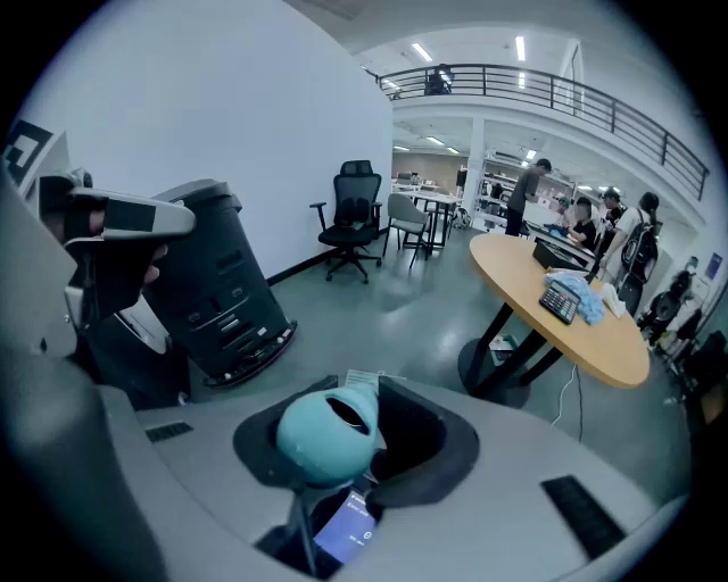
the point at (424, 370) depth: 102 centimeters
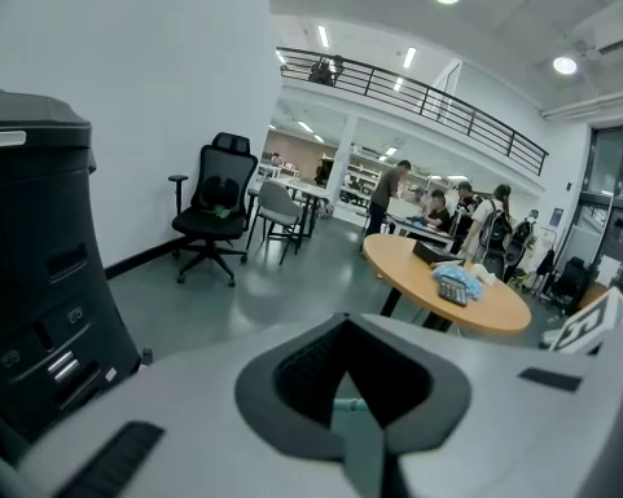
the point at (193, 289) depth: 138 centimeters
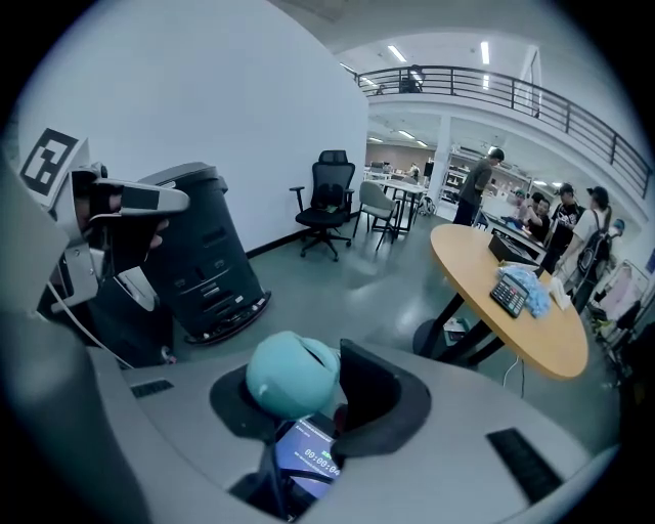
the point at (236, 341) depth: 90 centimeters
